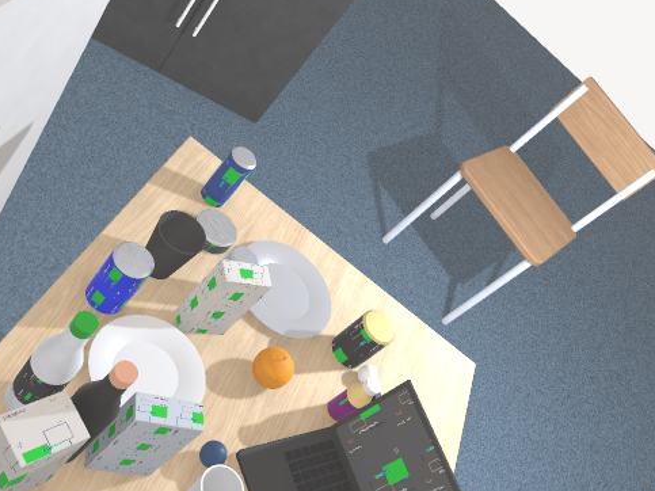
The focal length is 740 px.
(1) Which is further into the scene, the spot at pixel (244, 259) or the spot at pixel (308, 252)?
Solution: The spot at pixel (308, 252).
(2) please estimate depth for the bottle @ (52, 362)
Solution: Roughly 0.92 m.
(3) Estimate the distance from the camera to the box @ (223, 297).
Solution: Roughly 1.19 m.
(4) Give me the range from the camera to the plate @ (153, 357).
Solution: Roughly 1.19 m.
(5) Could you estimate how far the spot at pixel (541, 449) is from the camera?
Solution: Roughly 2.68 m.
